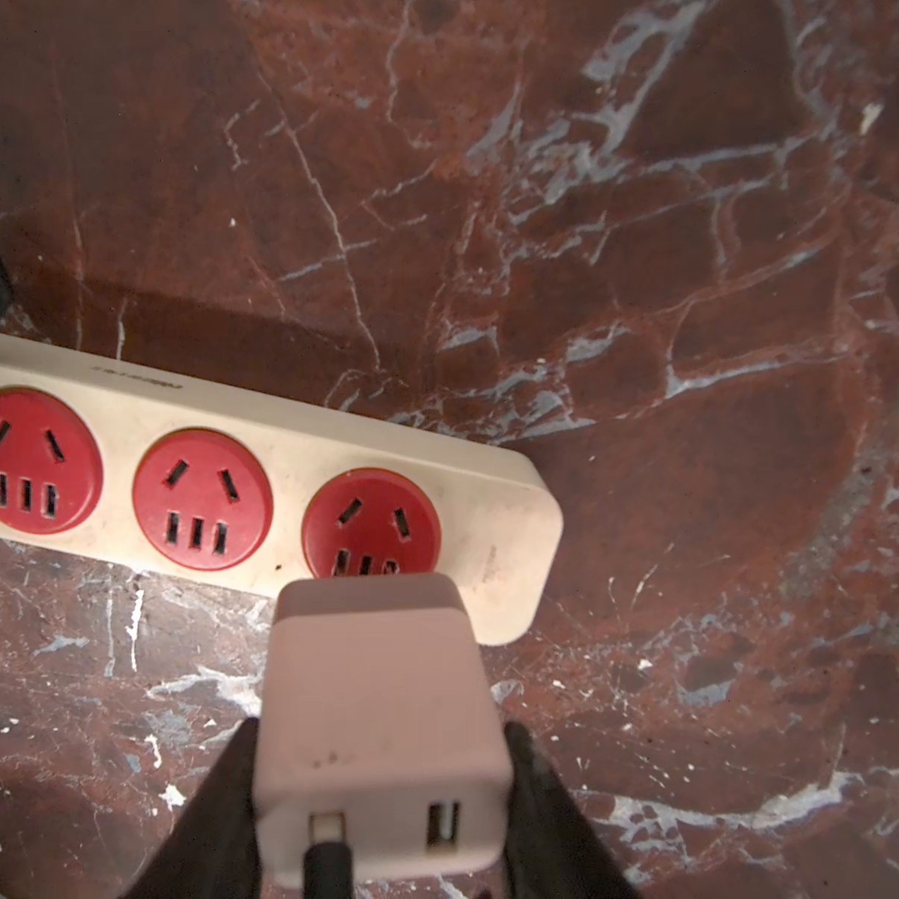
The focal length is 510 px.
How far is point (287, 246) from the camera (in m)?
0.14
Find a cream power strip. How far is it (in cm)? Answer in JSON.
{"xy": [136, 466], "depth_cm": 13.1}
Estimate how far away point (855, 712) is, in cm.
17.6
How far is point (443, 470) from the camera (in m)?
0.13
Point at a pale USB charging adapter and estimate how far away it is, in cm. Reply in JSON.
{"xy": [381, 754], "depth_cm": 7.8}
